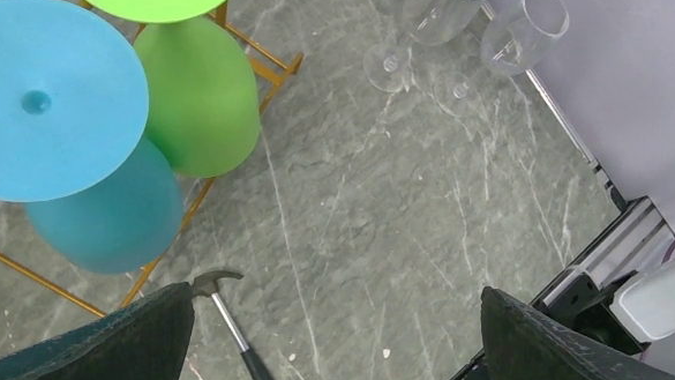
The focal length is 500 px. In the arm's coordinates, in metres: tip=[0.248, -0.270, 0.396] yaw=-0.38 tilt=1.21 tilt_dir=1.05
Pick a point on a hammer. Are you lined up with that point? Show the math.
Hammer: at (204, 283)
Going straight down, the gripper lands at: (208, 359)
Offset right in the image ≈ -0.011 m
Offset up in the image ≈ 0.072 m
Image right, in the arm's axes = (cos(yaw), sin(yaw)) = (cos(-0.38), sin(-0.38)) = (0.929, -0.371)
Image up, in the arm's axes = (-sin(yaw), cos(yaw)) = (0.371, 0.929)
Move = offset right · image right + offset up · image up = -0.011 · (0.929, -0.371) + 0.072 · (0.371, 0.929) = (0.016, 0.071) m
Goal = tip + move = (0.248, -0.270) + (0.016, 0.071) = (0.264, -0.199) m
Length of the move = √(0.016² + 0.071²) = 0.073 m
Lined up (within 0.02 m)? 0.073 ≥ 0.02, so no
